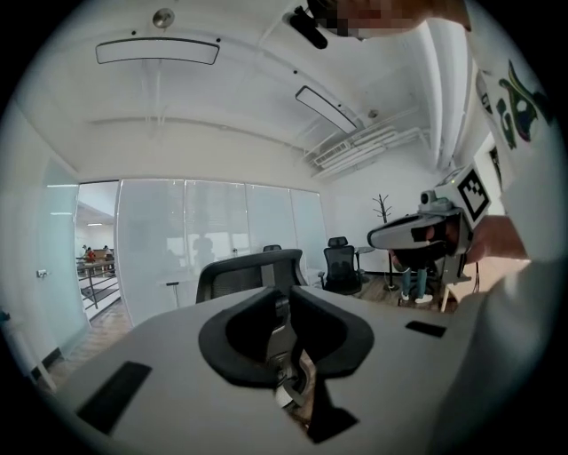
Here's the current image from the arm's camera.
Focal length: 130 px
The camera sees the surface at (269, 122) at a depth of 242 centimeters.
Straight-line distance, the surface at (178, 223) to the surface at (347, 258): 290 centimeters.
Comparing how far the surface at (178, 223) and the surface at (347, 258) are from the camera, the nearer is the surface at (178, 223).
The depth of the surface at (247, 154) is 266 centimeters.
